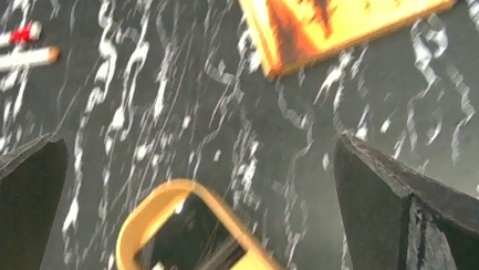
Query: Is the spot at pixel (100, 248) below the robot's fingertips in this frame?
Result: Yes.
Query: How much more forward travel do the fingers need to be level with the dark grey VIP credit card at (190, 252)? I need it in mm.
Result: That'd be 75 mm.
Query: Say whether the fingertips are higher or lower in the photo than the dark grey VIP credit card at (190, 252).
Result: In the photo, the fingertips appear higher than the dark grey VIP credit card at (190, 252).
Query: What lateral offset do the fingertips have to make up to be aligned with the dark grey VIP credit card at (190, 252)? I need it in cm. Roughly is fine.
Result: Probably 2 cm to the left.
